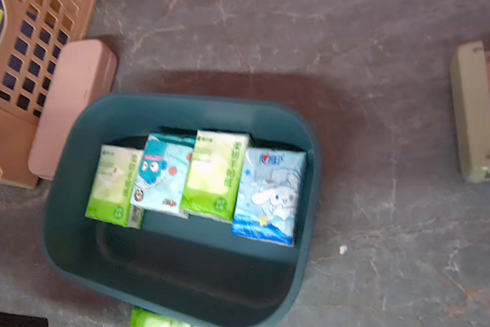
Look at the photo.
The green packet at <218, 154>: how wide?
about 4.8 centimeters
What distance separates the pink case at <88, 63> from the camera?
about 37.1 centimeters
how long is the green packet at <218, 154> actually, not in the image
about 7.3 centimeters
